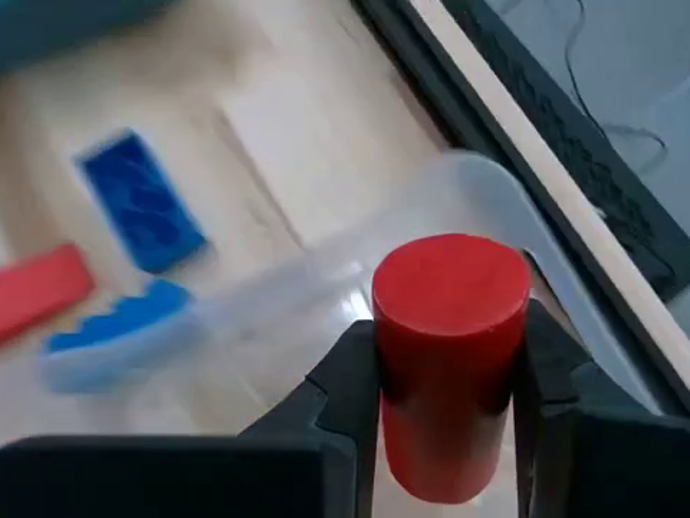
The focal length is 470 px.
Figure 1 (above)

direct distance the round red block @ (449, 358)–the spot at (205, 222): 192 millimeters
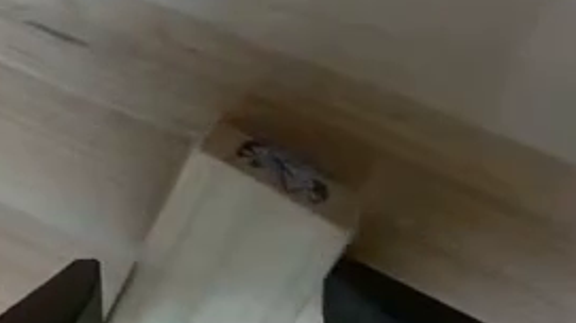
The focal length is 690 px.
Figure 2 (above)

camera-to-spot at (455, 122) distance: 101 millimeters
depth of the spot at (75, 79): 106 millimeters
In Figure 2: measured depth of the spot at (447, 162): 103 millimeters
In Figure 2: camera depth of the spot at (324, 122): 103 millimeters
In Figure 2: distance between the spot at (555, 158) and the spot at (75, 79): 70 millimeters
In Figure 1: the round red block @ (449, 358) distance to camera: 78 millimeters
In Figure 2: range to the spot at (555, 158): 101 millimeters
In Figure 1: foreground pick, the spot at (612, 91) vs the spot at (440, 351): The spot at (440, 351)
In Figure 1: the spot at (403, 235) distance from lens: 239 millimeters
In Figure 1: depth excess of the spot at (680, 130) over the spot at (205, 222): 921 millimeters
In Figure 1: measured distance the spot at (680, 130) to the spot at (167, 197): 1366 millimeters
